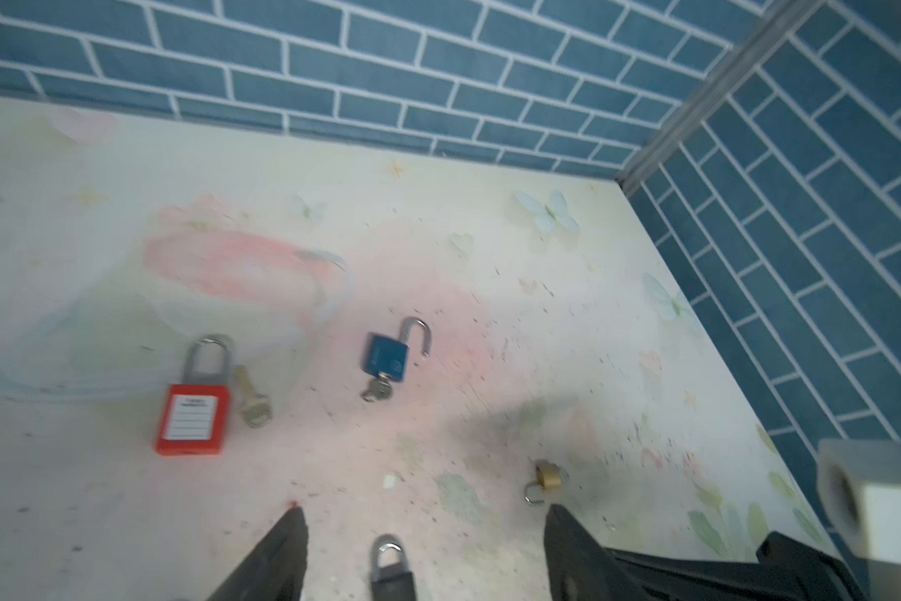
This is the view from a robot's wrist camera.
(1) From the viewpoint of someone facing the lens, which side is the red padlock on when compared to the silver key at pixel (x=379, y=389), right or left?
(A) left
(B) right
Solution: B
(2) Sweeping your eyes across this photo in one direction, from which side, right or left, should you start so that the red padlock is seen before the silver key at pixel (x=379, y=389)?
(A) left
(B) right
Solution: A
